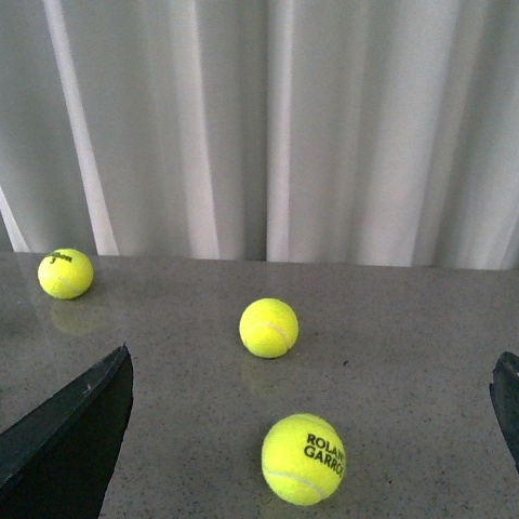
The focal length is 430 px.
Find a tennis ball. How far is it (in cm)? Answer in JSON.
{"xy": [304, 456], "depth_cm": 32.7}
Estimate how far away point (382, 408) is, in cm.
44.1
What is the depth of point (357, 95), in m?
0.591
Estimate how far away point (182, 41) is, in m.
0.533
